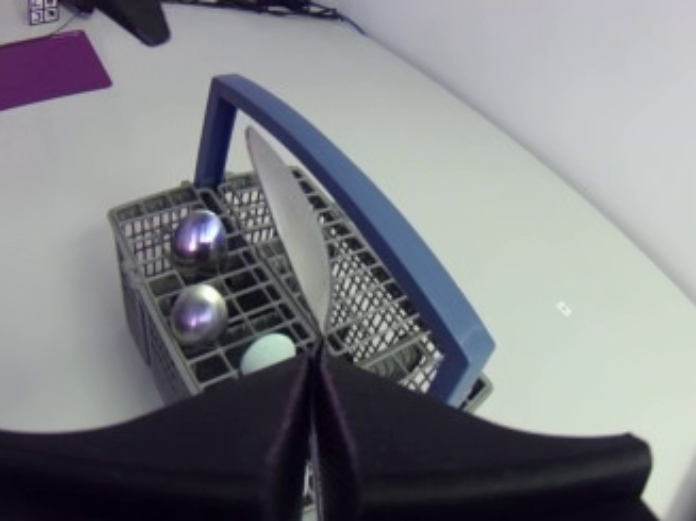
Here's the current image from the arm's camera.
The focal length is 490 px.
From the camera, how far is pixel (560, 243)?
60.7 centimetres

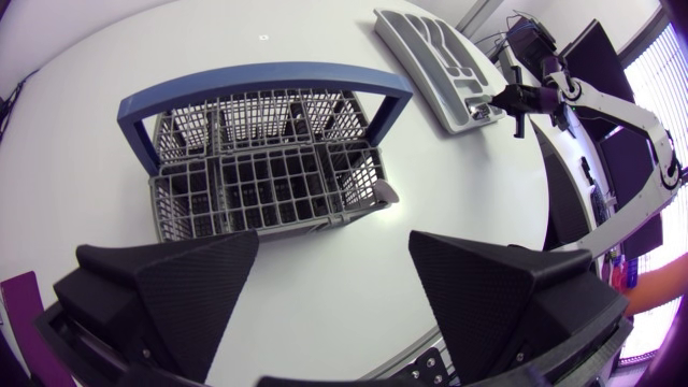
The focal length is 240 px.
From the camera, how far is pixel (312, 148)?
22.6 centimetres

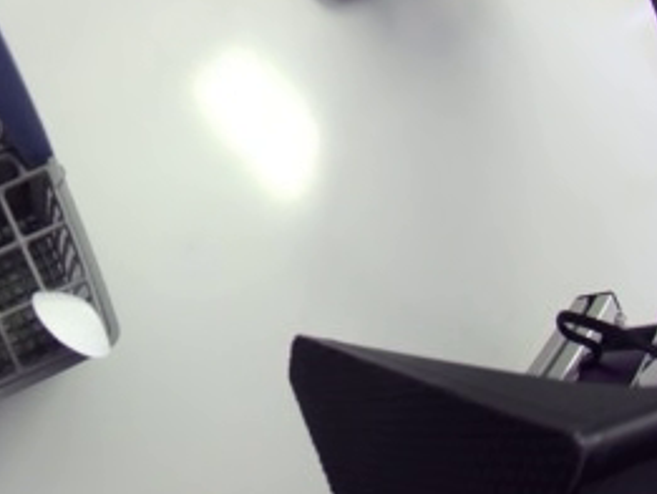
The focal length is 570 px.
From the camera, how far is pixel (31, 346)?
16.1 centimetres

